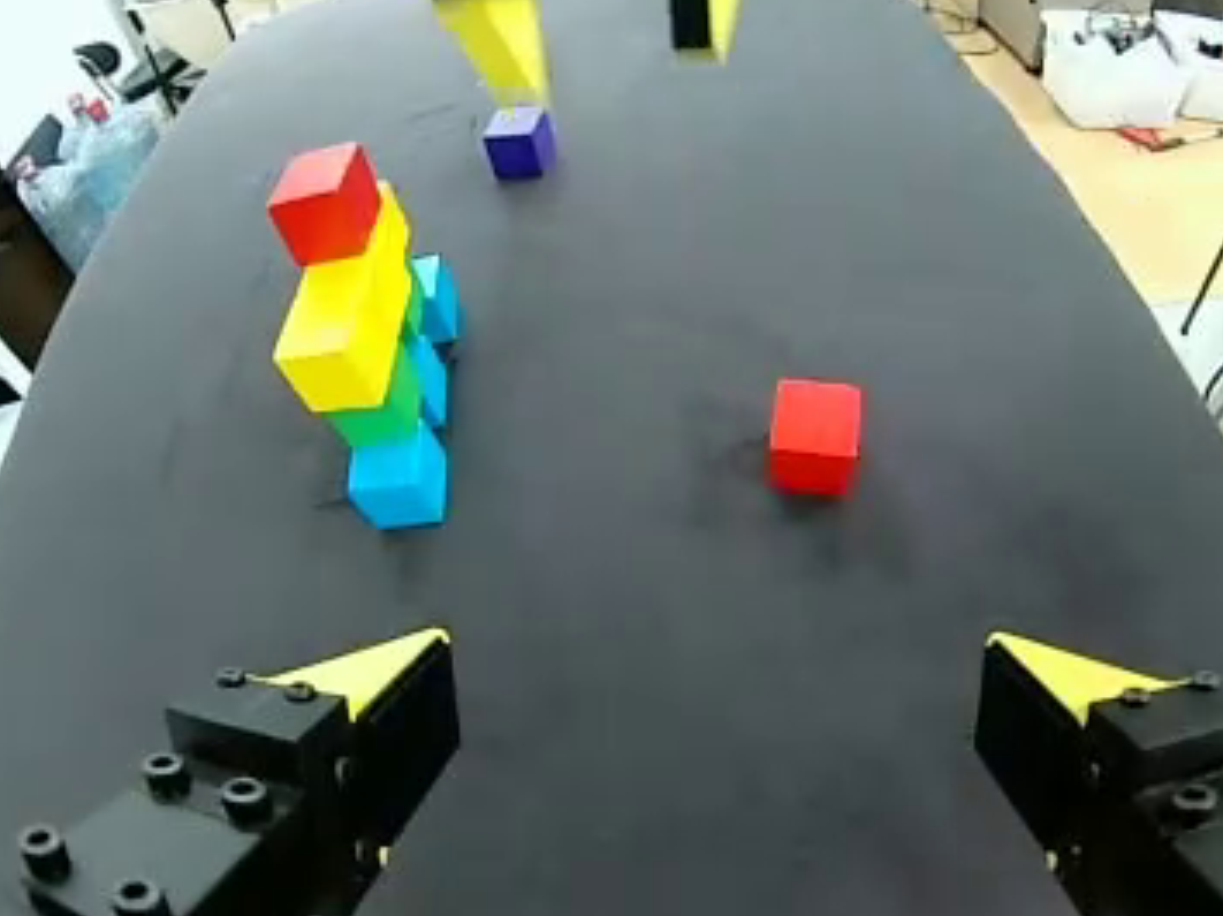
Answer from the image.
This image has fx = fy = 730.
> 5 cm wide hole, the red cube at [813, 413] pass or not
Yep.
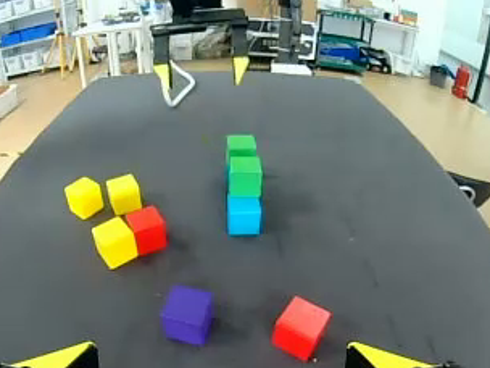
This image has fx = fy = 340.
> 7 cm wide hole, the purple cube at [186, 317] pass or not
Yep.
